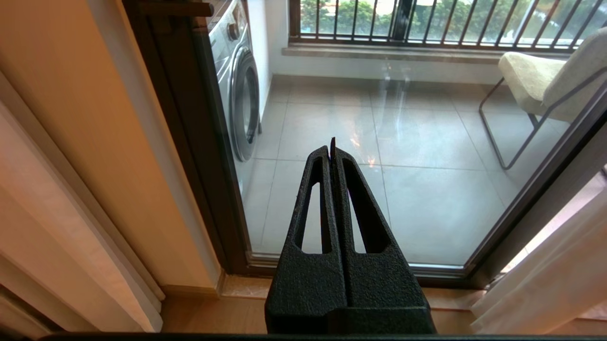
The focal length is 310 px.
Input: I want to know how far the surface at (204,25) is from the camera.
A. 27.6 inches
B. 14.8 inches
Output: A
